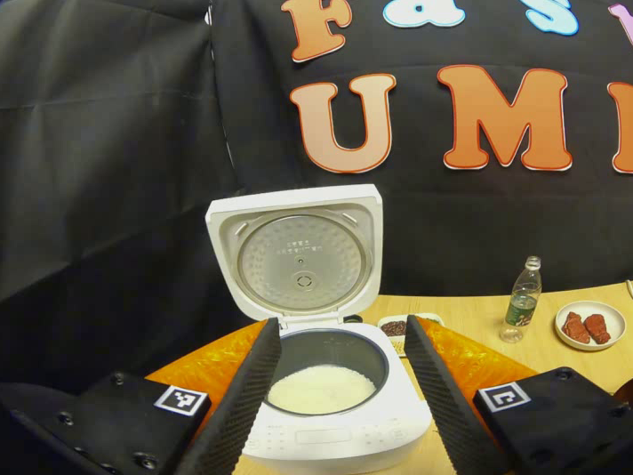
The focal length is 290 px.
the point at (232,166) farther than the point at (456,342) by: 94.0 cm
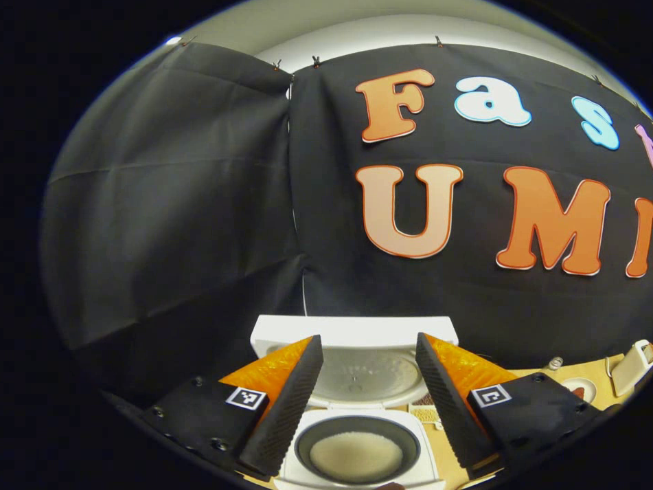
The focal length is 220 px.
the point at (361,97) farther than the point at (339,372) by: 41.6 cm
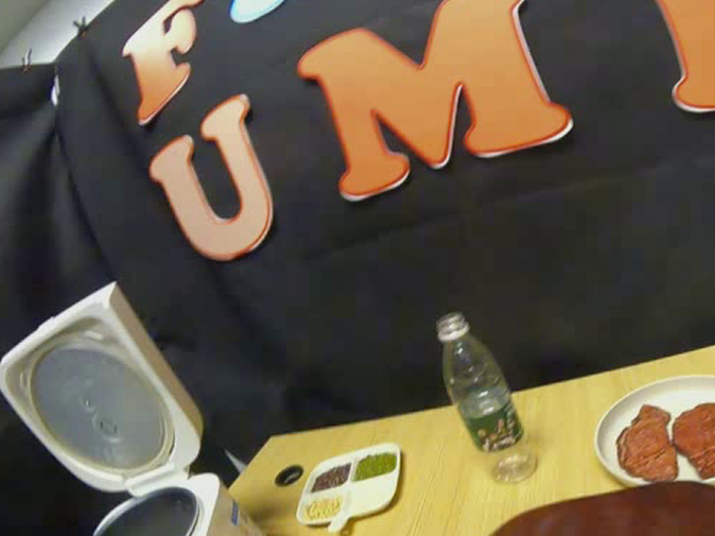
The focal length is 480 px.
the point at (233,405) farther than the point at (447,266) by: 36.9 cm
